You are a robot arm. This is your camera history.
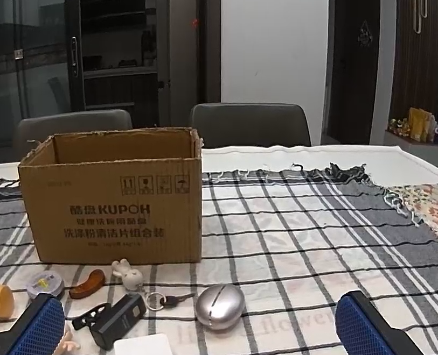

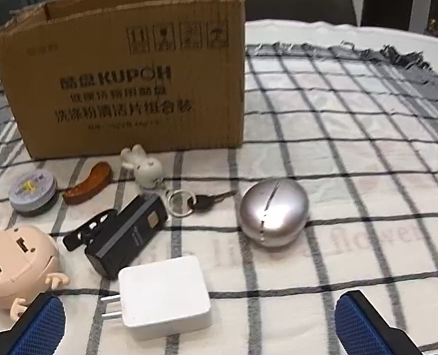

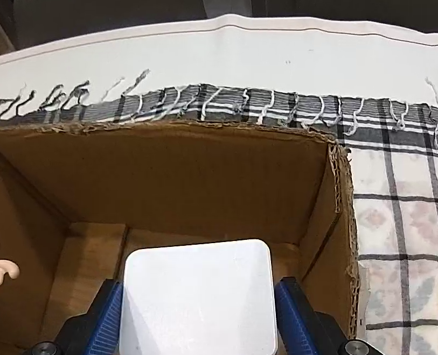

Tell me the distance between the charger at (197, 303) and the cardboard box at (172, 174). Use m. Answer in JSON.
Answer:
{"value_m": 0.11}
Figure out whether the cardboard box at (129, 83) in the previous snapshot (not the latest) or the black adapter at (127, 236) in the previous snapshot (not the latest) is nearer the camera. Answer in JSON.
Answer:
{"value": "black adapter"}
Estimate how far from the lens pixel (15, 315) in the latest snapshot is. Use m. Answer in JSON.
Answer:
{"value_m": 0.22}
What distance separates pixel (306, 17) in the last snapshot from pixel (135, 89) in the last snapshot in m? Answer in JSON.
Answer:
{"value_m": 0.29}
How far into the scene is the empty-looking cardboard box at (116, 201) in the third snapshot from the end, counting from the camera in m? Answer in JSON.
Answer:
{"value_m": 0.38}
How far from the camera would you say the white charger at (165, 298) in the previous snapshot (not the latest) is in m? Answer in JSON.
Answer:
{"value_m": 0.19}
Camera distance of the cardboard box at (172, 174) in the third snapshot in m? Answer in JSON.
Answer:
{"value_m": 0.20}
